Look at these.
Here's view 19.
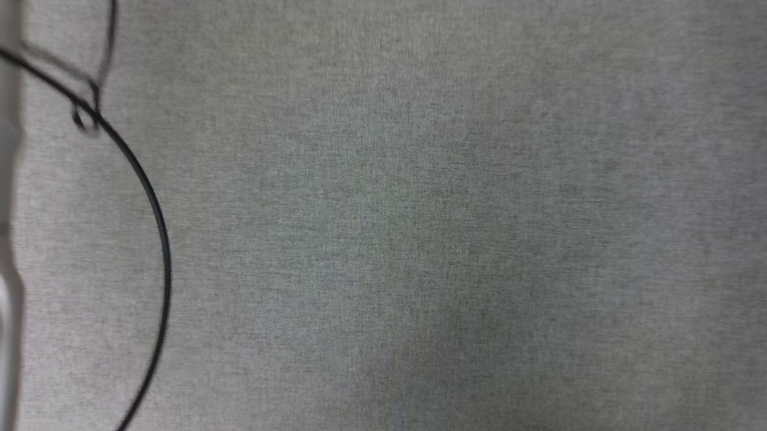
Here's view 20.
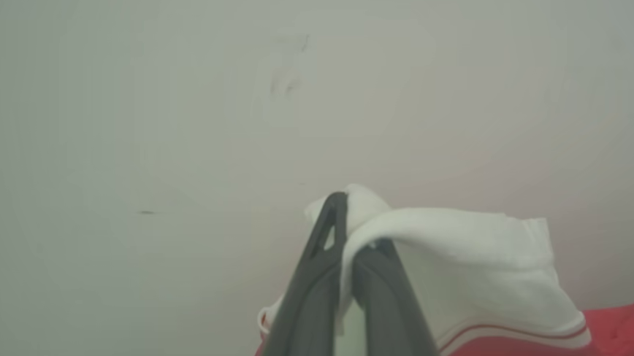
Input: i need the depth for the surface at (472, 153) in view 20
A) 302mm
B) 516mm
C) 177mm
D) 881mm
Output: A)
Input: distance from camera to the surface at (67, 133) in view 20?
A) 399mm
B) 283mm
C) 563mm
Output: B)
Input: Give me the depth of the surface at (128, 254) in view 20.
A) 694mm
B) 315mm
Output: B)
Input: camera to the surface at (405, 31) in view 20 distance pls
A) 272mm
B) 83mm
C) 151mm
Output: A)
